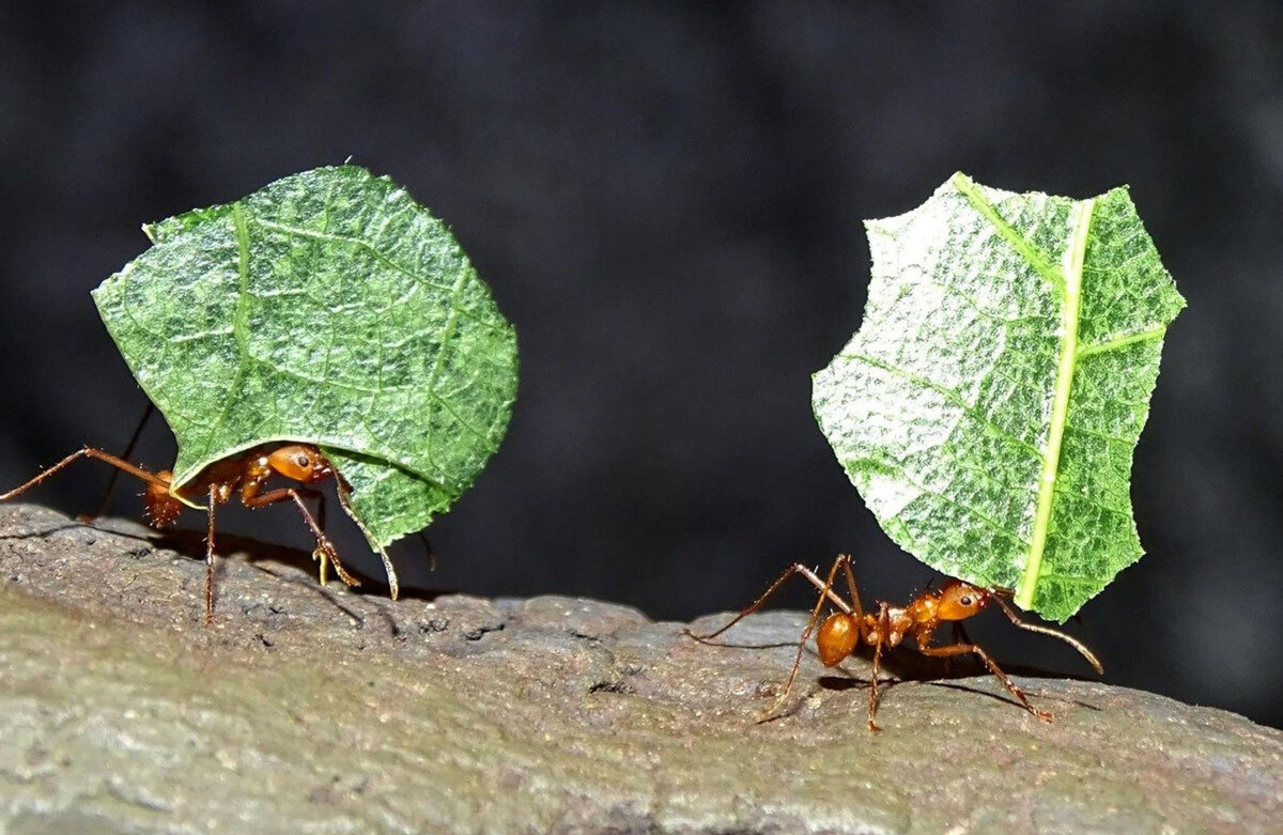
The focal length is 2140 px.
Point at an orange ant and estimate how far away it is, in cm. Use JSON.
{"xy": [897, 628], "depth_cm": 10.0}
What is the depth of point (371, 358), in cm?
9.5
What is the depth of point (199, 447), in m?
0.094
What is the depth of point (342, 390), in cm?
9.5
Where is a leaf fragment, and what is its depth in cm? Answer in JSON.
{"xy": [1005, 385], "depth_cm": 9.5}
